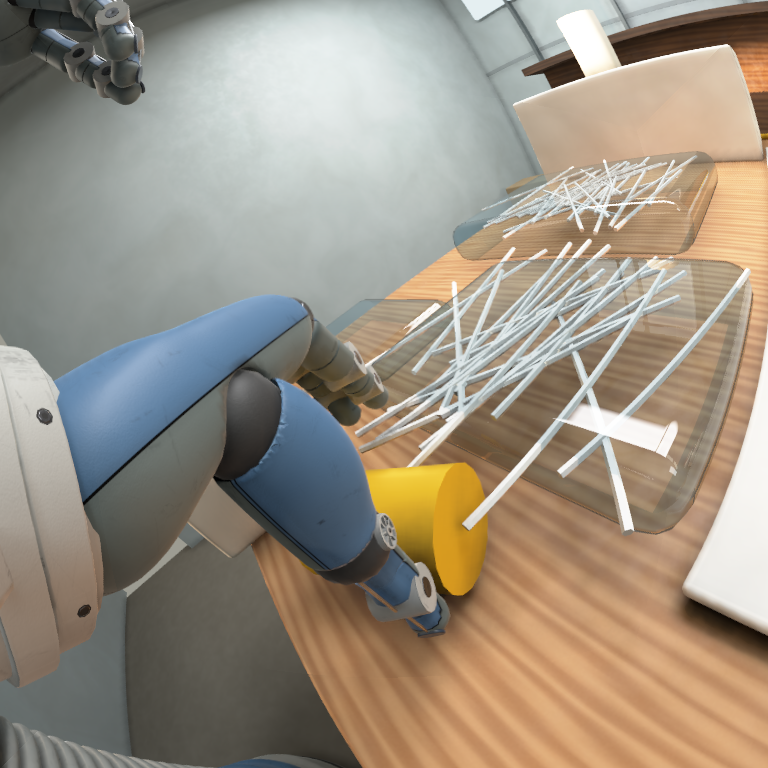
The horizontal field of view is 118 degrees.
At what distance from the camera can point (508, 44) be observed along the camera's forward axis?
178.9cm

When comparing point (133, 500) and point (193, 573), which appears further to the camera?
point (193, 573)

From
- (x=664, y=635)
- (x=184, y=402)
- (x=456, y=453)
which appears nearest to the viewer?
(x=184, y=402)

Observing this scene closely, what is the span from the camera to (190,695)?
96.1 centimetres

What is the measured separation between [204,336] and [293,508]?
6.3 centimetres

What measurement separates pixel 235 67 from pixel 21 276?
1.508 m

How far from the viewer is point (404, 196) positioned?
202.9 cm

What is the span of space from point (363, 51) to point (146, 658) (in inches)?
140.21

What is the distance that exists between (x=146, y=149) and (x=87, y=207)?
39.4 cm

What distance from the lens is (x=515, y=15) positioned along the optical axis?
152.5 cm

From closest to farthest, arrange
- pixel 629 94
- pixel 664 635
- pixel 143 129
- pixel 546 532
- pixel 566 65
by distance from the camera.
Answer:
pixel 664 635, pixel 546 532, pixel 629 94, pixel 566 65, pixel 143 129

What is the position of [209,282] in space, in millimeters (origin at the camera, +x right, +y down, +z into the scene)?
(-836, -486, 1613)

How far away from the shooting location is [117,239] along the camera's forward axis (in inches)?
52.63

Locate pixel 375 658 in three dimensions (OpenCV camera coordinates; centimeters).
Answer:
(-0.6, 19.7, 21.8)

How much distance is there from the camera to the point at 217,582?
1.467 m

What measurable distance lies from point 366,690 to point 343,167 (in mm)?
2147

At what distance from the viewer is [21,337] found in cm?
116.3

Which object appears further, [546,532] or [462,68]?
[462,68]

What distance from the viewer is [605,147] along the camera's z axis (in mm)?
852

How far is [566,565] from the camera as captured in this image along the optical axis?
21.0cm

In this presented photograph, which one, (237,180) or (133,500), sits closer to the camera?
(133,500)

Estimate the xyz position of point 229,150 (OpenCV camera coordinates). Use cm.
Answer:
(-76.8, -116.1, 149.8)

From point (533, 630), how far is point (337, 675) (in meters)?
0.145
